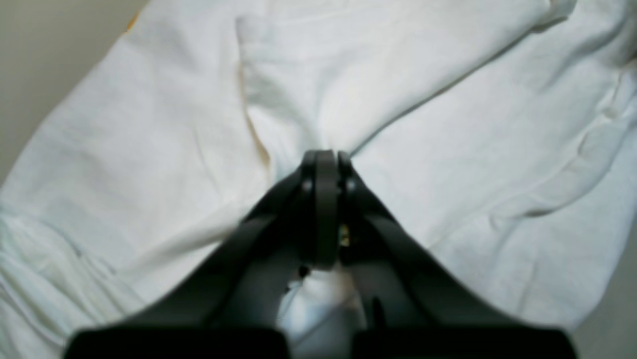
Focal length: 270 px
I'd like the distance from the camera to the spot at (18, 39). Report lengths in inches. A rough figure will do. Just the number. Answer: 5
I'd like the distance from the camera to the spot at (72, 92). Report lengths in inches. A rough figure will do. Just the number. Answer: 5
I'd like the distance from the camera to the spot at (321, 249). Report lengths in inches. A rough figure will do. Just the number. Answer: 4
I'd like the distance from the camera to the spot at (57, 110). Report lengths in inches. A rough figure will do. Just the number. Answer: 5
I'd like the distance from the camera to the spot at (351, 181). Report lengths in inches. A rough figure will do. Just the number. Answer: 4
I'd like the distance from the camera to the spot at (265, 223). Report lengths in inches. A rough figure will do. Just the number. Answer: 3
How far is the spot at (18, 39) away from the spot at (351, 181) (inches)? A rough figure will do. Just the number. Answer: 7
